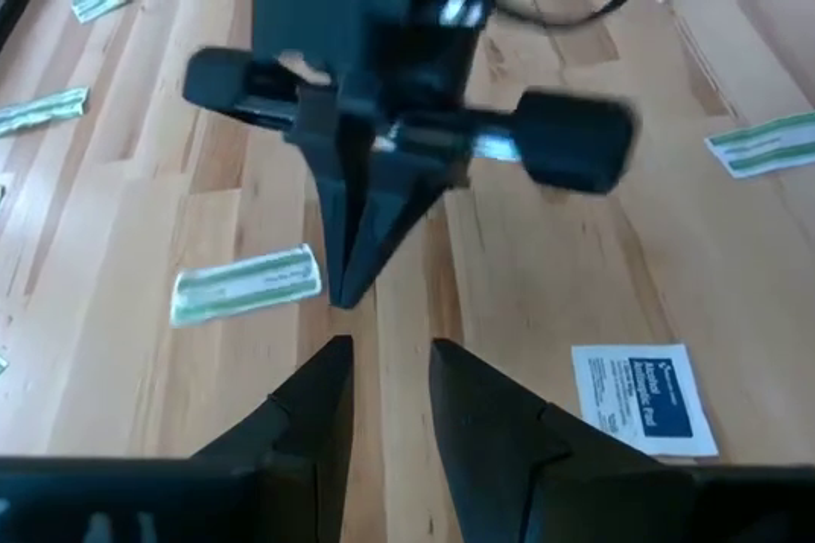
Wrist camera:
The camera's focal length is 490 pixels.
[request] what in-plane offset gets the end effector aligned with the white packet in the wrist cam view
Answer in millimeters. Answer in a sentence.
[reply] To line the gripper up with the white packet, it should move 122 millimeters right and 72 millimeters down.
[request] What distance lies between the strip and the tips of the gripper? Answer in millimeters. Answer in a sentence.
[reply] Distance from the claw tips to the strip is estimated at 200 millimeters.
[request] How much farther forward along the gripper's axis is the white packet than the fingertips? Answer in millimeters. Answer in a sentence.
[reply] The gripper's remaining advance to be level with the white packet is 95 millimeters.
